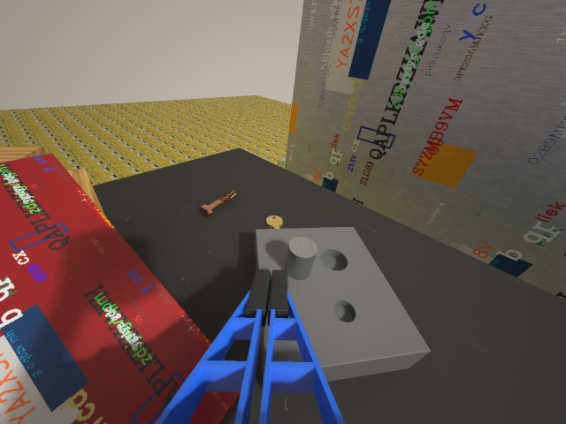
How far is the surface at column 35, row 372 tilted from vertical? 69 degrees
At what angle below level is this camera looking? 37 degrees
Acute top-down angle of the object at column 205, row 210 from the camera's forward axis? 24 degrees
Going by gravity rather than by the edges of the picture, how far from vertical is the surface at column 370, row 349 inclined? 90 degrees
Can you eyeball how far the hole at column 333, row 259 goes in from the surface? 0.9 centimeters
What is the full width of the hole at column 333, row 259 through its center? 2.2 centimeters
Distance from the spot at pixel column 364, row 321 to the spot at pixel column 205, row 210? 18.6 centimeters
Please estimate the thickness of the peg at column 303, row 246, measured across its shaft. 2.0 centimeters
